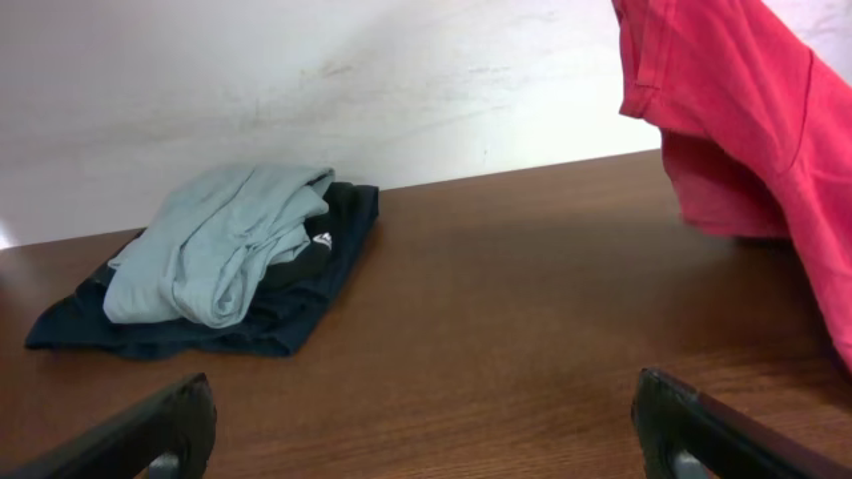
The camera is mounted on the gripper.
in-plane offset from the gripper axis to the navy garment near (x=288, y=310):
left by 117 millimeters, down by 143 millimeters
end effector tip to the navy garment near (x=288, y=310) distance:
296 millimeters
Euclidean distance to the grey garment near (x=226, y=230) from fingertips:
347 millimeters
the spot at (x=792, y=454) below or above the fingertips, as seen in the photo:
below
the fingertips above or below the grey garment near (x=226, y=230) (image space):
below
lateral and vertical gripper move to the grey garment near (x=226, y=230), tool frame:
left by 180 millimeters, down by 92 millimeters
